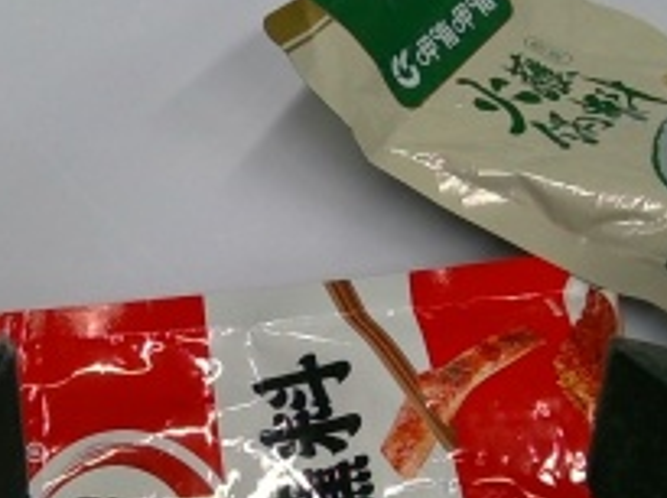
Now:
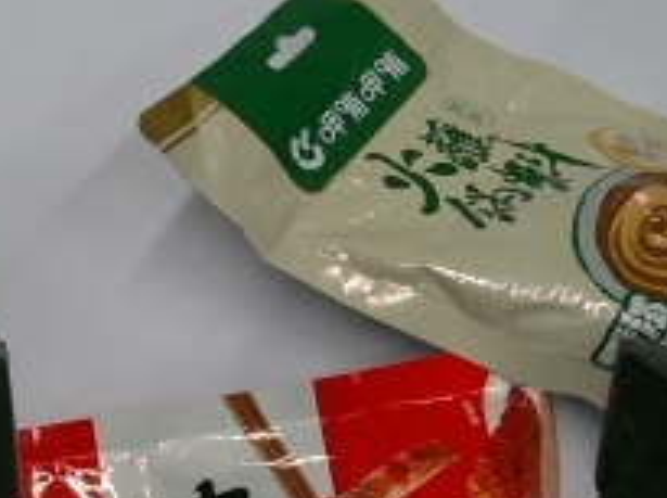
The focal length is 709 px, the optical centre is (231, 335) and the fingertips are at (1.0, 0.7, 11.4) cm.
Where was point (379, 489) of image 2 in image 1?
[472, 365]
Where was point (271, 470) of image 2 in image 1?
[371, 347]
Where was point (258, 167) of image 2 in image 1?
[365, 79]
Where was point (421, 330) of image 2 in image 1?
[509, 232]
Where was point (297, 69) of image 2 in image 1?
out of view
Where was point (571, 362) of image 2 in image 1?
[647, 267]
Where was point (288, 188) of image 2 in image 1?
[389, 102]
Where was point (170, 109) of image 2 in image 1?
[290, 16]
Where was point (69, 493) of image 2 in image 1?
[181, 359]
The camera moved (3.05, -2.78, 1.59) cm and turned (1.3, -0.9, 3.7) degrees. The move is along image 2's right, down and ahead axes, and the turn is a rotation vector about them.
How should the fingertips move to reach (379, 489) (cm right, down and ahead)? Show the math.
Match in image 1: (472, 365)
Lens distortion: small
Without the rotation = (472, 365) rotated by (-1.3, 0.9, -3.7) degrees = (487, 365)
Shift in y = 365 - 489 = -124 px
Pixels from centre = 365 - 335 = 30 px
Depth = (focal length * move down - pixels from centre * move ahead) / shift = (709 * (-2.78) - 30 * 1.59) / (-124) = (-1971.02 - 47.7) / (-124) = -2018.72 / (-124) = 16.3 cm
Right of the camera = (x - centre x) * depth / focal length = (379 - 231) * 16.3 / 709 = 3.4 cm
Down from the camera = (y - centre y) * depth / focal length = (489 - 335) * 16.3 / 709 = 3.5 cm
From the fingertips = (right, down, depth) - fingertips = (3.4, 3.5, 16.3) - (1.0, 0.7, 11.4) = (2.4, 2.8, 4.9) cm
Would the fingertips close on that exact spot? no
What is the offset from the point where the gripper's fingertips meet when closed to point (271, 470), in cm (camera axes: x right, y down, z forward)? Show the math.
Match in image 1: (371, 347)
Lens distortion: small
Without the rotation = (371, 347) rotated by (-1.3, 0.9, -3.7) degrees = (384, 354)
Shift in y = 354 - 470 = -116 px
Pixels from centre = 354 - 335 = 19 px
Depth = (focal length * move down - pixels from centre * move ahead) / shift = (709 * (-2.78) - 19 * 1.59) / (-116) = (-1971.02 - 30.21) / (-116) = -2001.23 / (-116) = 17.3 cm
Right of the camera = (x - centre x) * depth / focal length = (271 - 231) * 17.3 / 709 = 1.0 cm
Down from the camera = (y - centre y) * depth / focal length = (470 - 335) * 17.3 / 709 = 3.3 cm
From the fingertips = (right, down, depth) - fingertips = (1.0, 3.3, 17.3) - (1.0, 0.7, 11.4) = (0.0, 2.6, 5.9) cm
Would the fingertips close on that exact spot? no
